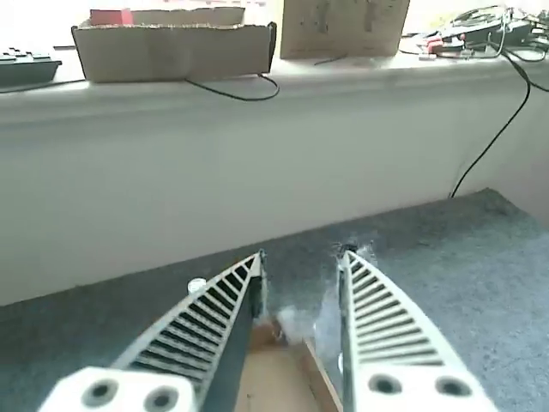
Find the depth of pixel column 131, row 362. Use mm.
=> The depth is 87 mm.
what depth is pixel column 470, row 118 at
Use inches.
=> I'd estimate 26.4 in.
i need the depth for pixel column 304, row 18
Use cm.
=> Pixel column 304, row 18 sits about 50.4 cm away.
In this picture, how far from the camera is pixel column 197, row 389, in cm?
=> About 8.2 cm from the camera.
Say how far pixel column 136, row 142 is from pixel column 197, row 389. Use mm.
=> Best guess: 417 mm.
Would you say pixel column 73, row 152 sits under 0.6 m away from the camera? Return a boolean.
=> true
